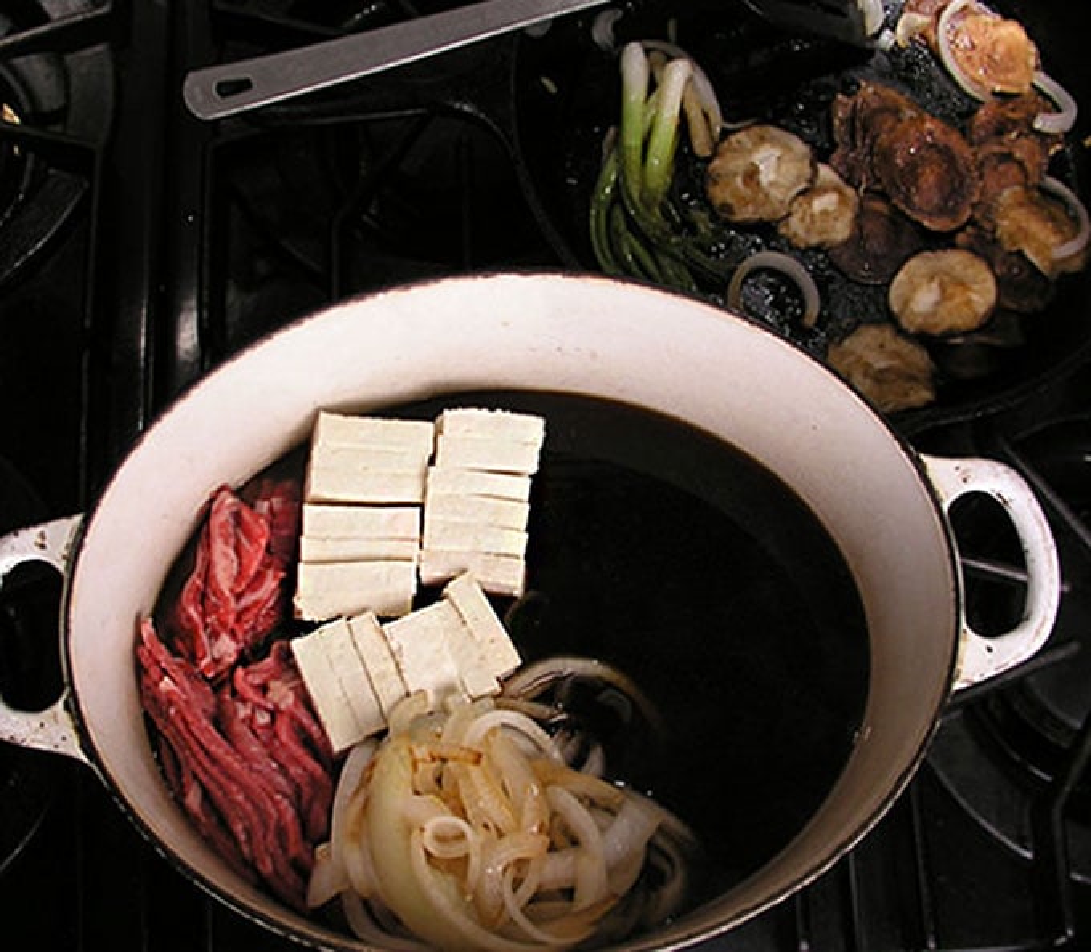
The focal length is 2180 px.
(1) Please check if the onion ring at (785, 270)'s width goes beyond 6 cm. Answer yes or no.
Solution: No.
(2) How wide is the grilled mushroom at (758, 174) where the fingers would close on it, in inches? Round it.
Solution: The real-world width of the grilled mushroom at (758, 174) is close to 2 in.
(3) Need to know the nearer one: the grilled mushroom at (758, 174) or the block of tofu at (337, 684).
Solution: In the comparison between the grilled mushroom at (758, 174) and the block of tofu at (337, 684), the closer to the camera is the block of tofu.
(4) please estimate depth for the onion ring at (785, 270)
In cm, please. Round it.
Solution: In camera coordinates, the onion ring at (785, 270) has a depth of 88 cm.
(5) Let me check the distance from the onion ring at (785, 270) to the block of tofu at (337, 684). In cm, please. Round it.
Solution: The actual distance between the onion ring at (785, 270) and the block of tofu at (337, 684) is close to 27 cm.
